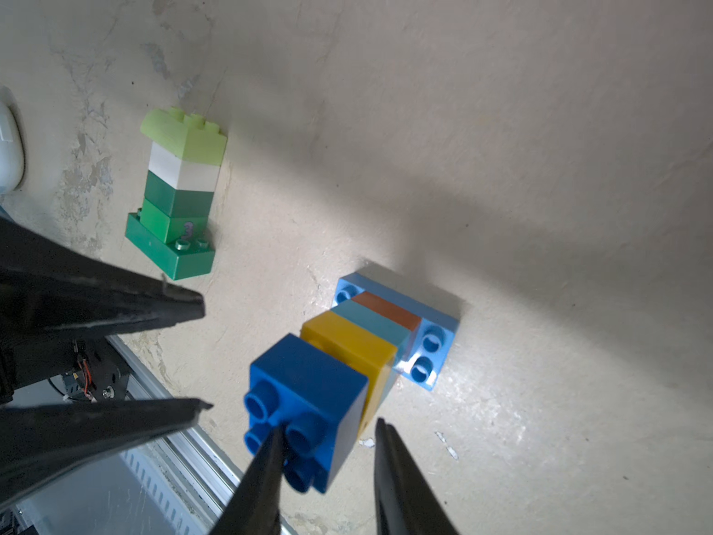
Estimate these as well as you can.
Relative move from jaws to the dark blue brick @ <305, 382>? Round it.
1 centimeter left, 2 centimeters up and 0 centimeters forward in the gripper frame.

